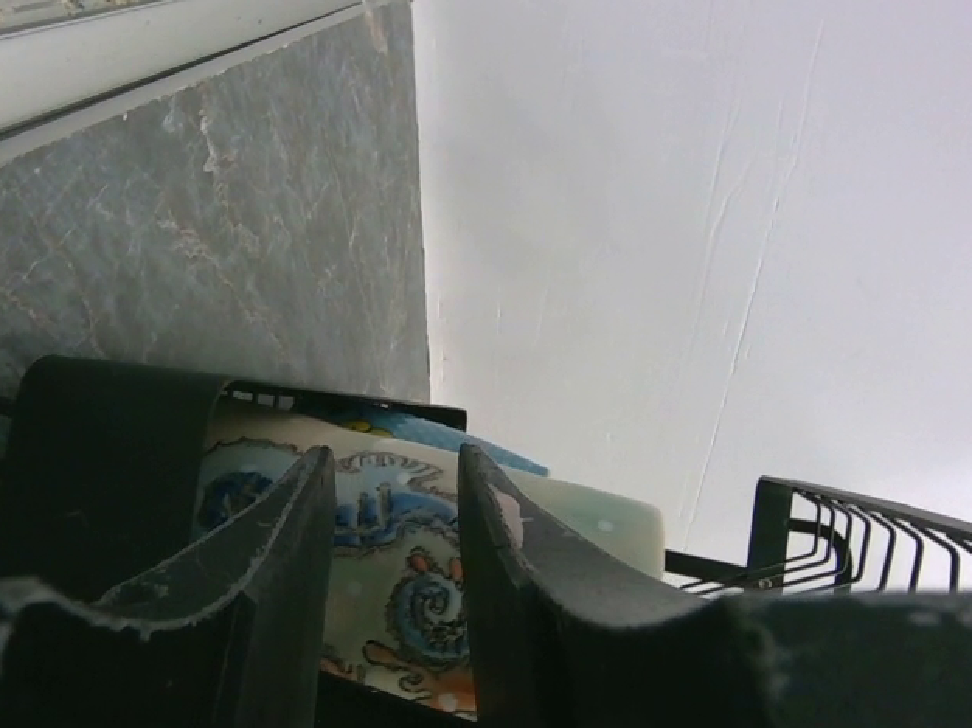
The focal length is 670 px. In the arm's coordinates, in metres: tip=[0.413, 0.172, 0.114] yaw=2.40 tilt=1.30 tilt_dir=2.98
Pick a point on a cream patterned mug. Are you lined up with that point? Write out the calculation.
Cream patterned mug: at (402, 544)
Spot straight below the gripper: (26, 405)
Offset right in the image ~ 0.005 m
Offset up in the image ~ -0.024 m
Image right, in the arm's axes = (cos(yaw), sin(yaw)) = (cos(2.40), sin(2.40)) = (-0.737, 0.675)
Image up, in the arm's axes = (-sin(yaw), cos(yaw)) = (-0.675, -0.737)
Move = offset right * image right + offset up * image up = 0.005 * (-0.737, 0.675) + (-0.024) * (-0.675, -0.737) = (0.013, 0.021) m
New position = tip + move = (0.413, 0.172) + (0.013, 0.021) = (0.426, 0.193) m
Length of the move = sqrt(0.013**2 + 0.021**2) = 0.025 m
Lined up (within 0.02 m)? 0.025 >= 0.02, so no
